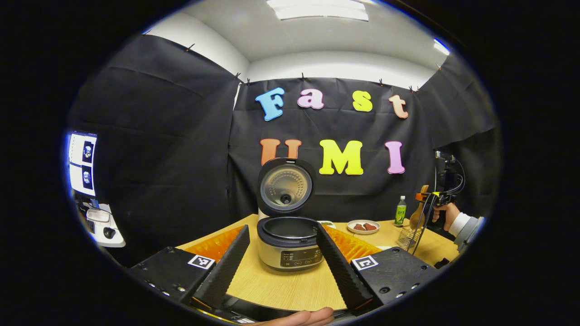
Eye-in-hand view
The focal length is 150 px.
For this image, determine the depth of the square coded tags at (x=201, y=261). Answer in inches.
2.3
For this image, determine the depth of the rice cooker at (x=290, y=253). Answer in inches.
12.3
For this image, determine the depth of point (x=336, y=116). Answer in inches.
42.2
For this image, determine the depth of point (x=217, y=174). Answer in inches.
39.6
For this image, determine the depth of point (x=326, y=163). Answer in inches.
42.0
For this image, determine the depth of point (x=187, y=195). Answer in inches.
30.1
